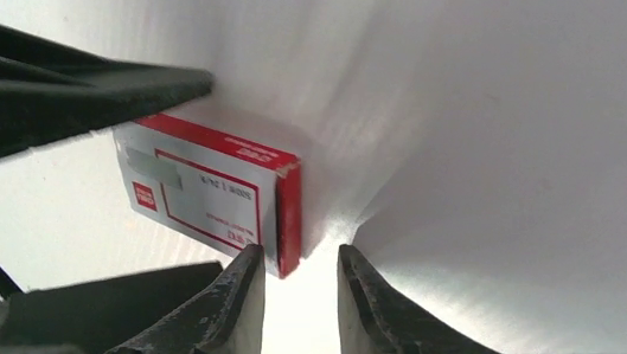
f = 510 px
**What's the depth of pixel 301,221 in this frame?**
about 15.6 centimeters

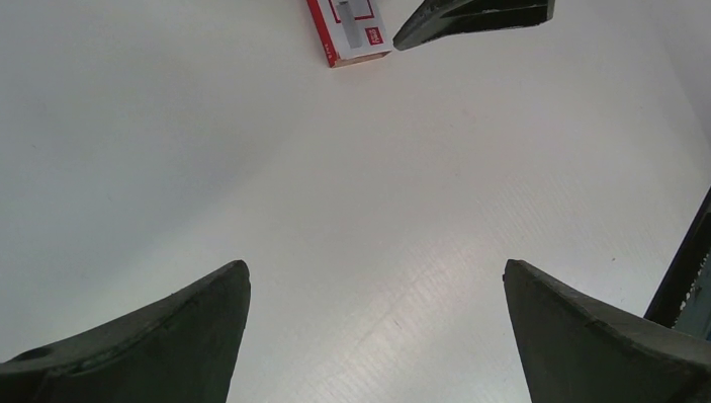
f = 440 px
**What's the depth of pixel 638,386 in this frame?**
about 6.9 centimeters

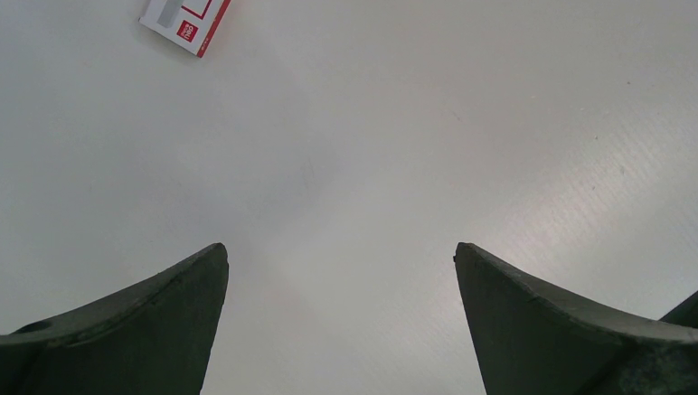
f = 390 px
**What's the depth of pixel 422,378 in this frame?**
about 26.4 centimeters

